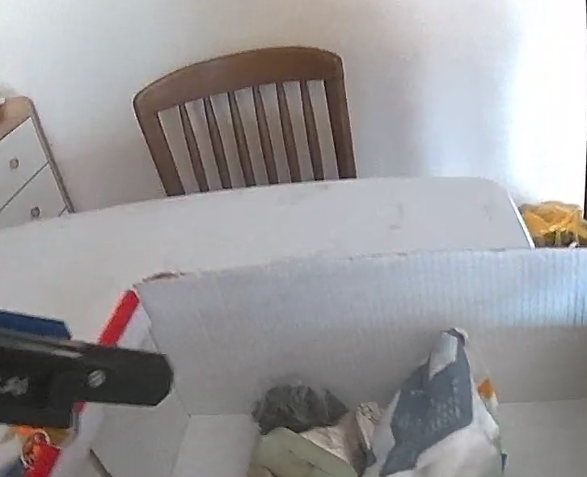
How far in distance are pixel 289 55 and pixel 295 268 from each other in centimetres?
93.6

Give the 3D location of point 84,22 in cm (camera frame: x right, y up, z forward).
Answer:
(-47.5, 51.1, 126.2)

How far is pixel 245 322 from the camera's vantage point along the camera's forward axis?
34.0 centimetres

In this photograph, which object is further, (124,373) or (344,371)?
(344,371)

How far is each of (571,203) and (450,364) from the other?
1205 millimetres

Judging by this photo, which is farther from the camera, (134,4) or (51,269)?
(134,4)

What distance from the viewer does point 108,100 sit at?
4.462 feet

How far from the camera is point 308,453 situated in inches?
10.70

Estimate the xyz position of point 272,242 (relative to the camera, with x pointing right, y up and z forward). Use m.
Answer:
(-0.019, -0.004, 0.561)

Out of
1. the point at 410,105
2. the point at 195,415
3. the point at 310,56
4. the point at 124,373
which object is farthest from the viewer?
the point at 410,105

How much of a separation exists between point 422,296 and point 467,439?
0.100m

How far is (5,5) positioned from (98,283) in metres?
1.043

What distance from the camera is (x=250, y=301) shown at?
333 mm

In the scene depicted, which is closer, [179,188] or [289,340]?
[289,340]

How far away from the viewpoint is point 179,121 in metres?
1.286

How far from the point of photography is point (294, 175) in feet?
4.317

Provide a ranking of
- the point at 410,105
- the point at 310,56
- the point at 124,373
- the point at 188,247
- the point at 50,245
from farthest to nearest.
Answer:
the point at 410,105 → the point at 310,56 → the point at 50,245 → the point at 188,247 → the point at 124,373

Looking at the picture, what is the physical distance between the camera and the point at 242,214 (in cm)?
62.3

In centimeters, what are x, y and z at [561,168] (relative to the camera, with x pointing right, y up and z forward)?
(60.2, 18.2, 128.2)

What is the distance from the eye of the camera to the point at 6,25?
1279mm

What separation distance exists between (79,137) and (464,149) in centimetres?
90.8

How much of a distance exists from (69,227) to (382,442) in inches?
21.65

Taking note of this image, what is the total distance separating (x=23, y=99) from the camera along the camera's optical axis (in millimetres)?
1370
